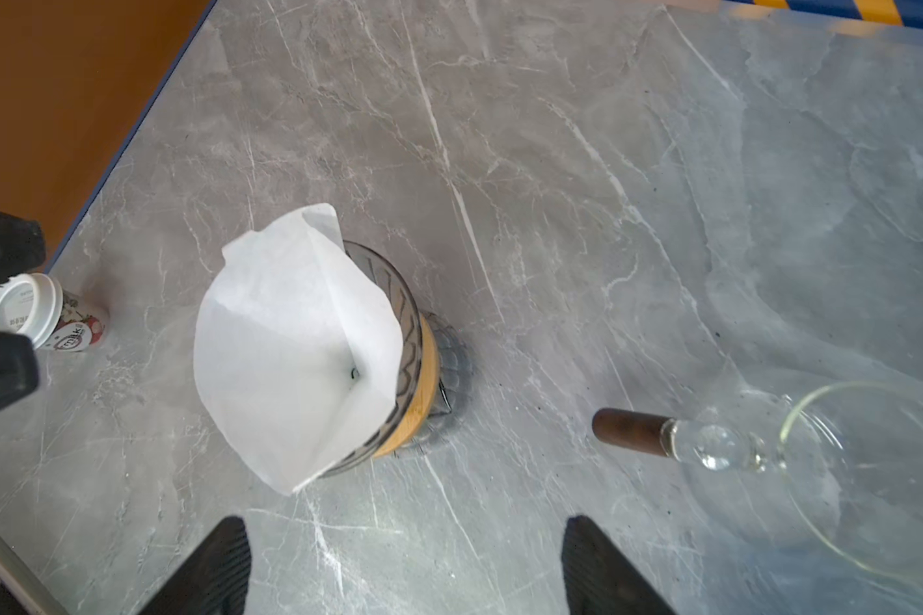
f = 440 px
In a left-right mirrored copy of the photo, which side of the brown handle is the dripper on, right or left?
Right
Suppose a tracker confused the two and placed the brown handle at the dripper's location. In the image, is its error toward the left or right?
Left
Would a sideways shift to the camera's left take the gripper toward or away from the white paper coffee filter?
Toward
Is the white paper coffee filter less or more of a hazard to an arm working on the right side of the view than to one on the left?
Less
